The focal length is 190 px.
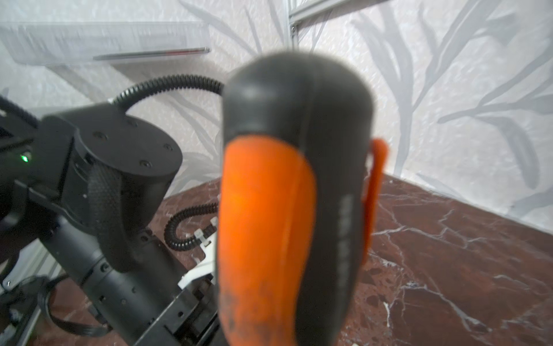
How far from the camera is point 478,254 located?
28.1 cm

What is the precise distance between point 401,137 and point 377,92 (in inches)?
4.81

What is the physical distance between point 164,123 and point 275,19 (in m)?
0.471

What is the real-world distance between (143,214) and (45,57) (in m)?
0.464

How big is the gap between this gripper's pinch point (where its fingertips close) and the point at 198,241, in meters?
0.098

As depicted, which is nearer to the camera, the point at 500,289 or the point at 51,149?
the point at 51,149

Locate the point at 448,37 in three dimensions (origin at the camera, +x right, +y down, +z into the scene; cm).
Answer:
(32.6, -23.2, 35.3)

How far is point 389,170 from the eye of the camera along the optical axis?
52.5cm

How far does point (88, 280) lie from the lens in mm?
137

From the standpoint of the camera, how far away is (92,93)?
0.479 meters

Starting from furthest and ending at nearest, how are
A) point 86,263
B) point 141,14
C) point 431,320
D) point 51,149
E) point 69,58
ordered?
1. point 141,14
2. point 69,58
3. point 431,320
4. point 86,263
5. point 51,149

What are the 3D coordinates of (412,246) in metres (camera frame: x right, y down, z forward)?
(0.227, 0.106, 0.308)

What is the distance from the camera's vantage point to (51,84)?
0.442m

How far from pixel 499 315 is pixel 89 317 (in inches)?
20.90

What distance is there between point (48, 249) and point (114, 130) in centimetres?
10.5

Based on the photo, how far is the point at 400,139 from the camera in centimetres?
47.9

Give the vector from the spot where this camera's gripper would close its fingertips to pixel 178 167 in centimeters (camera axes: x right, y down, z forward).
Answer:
(-6.0, -5.5, 3.8)

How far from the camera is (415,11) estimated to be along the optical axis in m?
0.381

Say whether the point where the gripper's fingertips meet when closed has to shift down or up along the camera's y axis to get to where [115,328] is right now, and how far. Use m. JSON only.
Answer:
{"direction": "down", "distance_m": 0.051}

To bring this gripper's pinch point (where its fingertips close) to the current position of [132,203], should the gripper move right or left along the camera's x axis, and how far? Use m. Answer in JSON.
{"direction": "left", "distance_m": 0.081}

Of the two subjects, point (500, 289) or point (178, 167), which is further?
point (500, 289)

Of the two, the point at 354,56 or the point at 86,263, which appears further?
the point at 354,56

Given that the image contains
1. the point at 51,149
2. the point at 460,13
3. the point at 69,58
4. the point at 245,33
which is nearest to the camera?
the point at 51,149

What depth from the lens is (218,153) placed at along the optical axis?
2.231 feet

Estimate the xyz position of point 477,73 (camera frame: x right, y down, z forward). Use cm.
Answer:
(36.0, -16.4, 33.7)

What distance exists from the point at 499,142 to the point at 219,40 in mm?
678

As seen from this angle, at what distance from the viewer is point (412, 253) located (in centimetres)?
29.7
